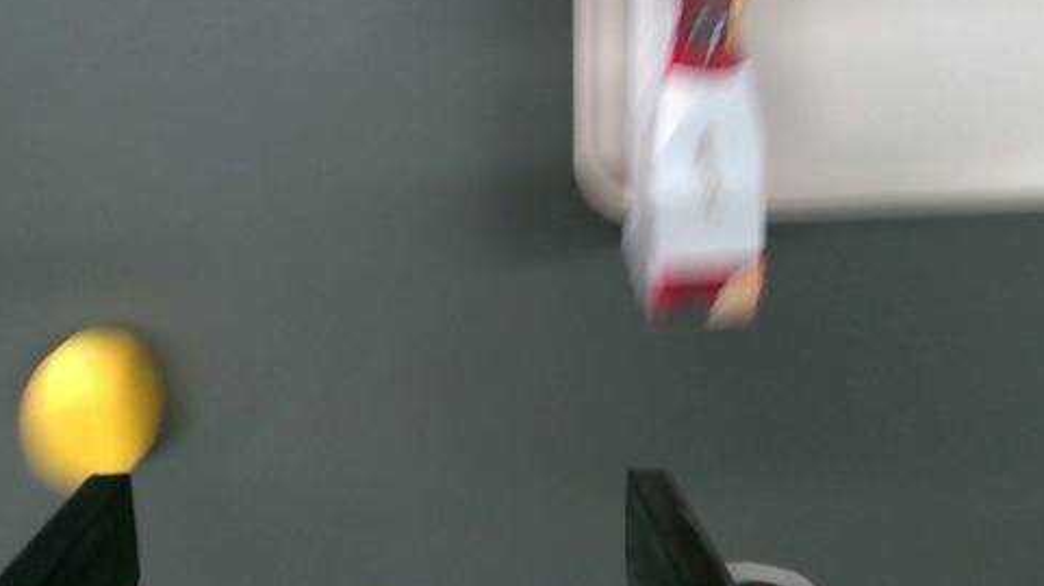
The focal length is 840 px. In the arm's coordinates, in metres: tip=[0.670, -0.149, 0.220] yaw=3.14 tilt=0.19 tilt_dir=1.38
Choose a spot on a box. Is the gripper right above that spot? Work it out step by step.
Box: at (723, 64)
Where the gripper would land: (423, 145)
Error right in the picture ≈ 0.108 m
Error up in the picture ≈ 0.049 m
Picture right, in the arm's axes = (cos(yaw), sin(yaw)) = (cos(3.14), sin(3.14)) = (-1.000, 0.002)
Picture up, in the arm's axes = (-sin(yaw), cos(yaw)) = (-0.002, -1.000)
Move = error right × picture right + error up × picture up = 0.108 × (-1.000, 0.002) + 0.049 × (-0.002, -1.000) = (-0.108, -0.049) m
Target = tip + move = (0.670, -0.149) + (-0.108, -0.049) = (0.562, -0.198) m
Length of the move = √((-0.108)² + (-0.049)²) = 0.119 m
Lined up (within 0.02 m)? 0.119 ≥ 0.02, so no
